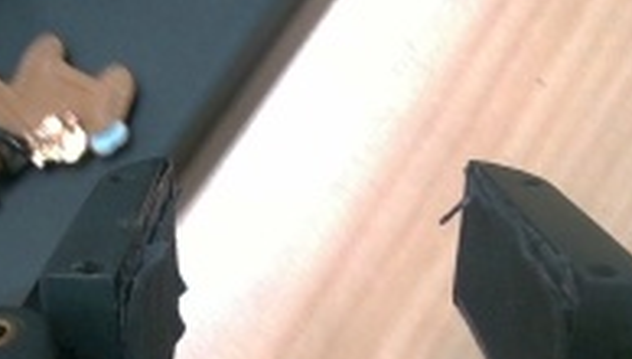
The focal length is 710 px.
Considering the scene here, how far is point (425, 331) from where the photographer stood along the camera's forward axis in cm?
20.6

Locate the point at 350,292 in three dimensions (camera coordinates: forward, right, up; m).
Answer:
(0.207, 0.010, -0.033)

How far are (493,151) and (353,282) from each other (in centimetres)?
5.7

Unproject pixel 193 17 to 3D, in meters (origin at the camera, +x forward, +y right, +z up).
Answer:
(0.225, -0.039, 0.051)

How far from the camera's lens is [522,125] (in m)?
0.217

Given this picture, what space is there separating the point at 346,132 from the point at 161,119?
0.057 m

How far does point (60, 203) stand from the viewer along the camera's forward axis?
214mm

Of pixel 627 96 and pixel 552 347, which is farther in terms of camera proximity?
pixel 627 96

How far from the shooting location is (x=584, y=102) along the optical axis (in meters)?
0.218

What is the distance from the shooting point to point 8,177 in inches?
8.50

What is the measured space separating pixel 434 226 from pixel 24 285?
0.125 metres

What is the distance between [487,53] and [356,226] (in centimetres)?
6.6

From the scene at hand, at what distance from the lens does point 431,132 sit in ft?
0.711

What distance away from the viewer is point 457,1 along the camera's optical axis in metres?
0.225

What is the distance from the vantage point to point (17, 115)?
217mm

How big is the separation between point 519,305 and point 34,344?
0.197 ft

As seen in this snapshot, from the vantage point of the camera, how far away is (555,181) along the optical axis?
21.4cm

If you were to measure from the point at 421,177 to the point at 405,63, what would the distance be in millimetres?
36

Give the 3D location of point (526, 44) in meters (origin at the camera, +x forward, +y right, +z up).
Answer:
(0.222, 0.063, 0.041)

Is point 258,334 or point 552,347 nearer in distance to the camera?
point 552,347

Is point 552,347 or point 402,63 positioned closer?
point 552,347
